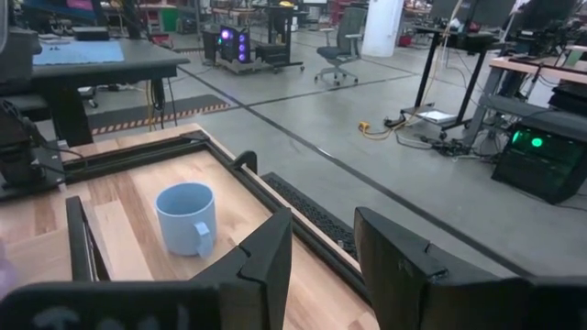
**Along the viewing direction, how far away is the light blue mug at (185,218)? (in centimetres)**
Roughly 41.4 centimetres.

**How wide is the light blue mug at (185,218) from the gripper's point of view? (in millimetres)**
About 79 millimetres, judging by the image.

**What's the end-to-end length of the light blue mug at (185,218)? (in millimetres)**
Around 114 millimetres long.

